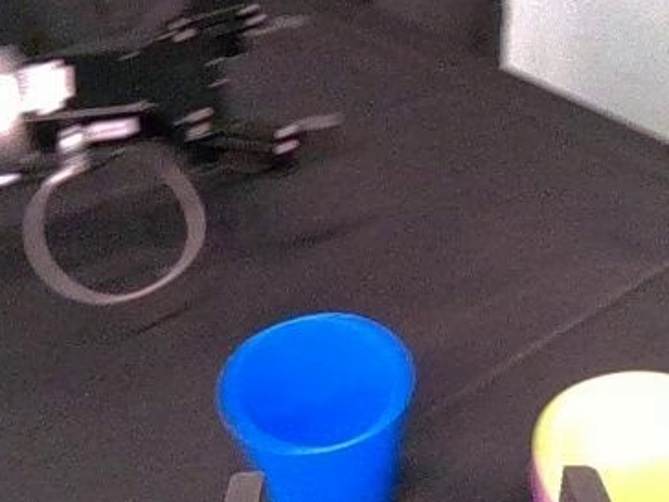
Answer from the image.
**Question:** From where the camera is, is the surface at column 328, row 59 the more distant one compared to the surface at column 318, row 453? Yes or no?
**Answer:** Yes.

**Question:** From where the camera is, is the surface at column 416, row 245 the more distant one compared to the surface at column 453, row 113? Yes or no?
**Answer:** No.

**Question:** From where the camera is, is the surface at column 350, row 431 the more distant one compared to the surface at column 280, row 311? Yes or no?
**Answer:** No.

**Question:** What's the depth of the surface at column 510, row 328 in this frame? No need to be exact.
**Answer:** 382 mm.

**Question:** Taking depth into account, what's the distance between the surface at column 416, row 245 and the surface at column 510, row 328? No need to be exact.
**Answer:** 89 mm.

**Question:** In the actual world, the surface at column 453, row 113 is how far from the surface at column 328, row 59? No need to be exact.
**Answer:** 161 mm.

